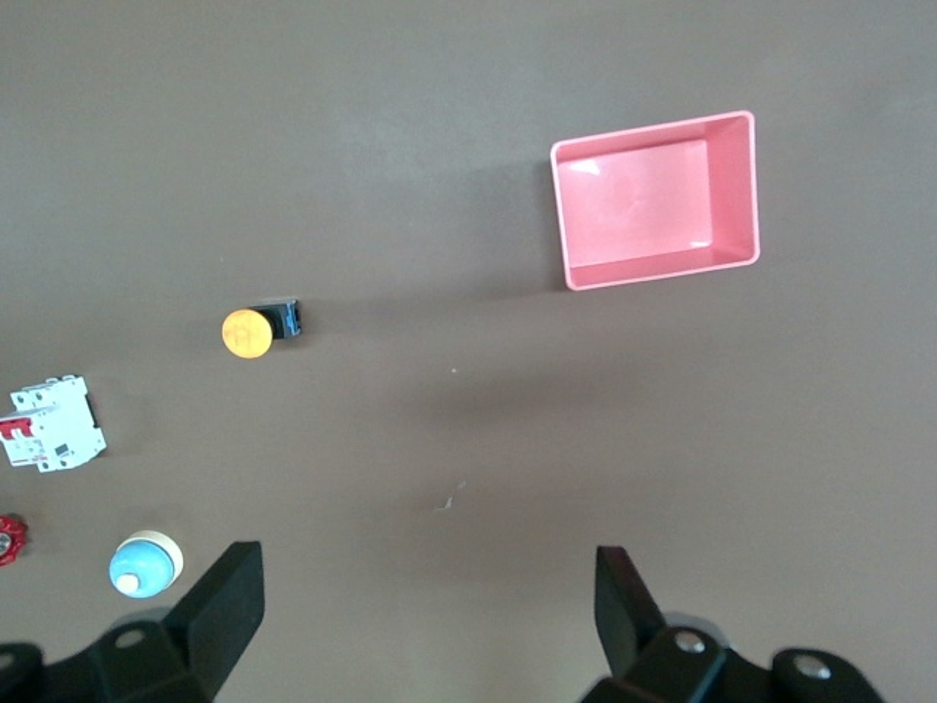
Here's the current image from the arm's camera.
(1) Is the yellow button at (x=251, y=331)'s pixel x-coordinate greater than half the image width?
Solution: No
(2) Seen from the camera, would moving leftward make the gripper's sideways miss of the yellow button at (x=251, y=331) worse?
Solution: No
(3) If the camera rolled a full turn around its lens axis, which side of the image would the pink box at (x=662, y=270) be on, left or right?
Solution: Right
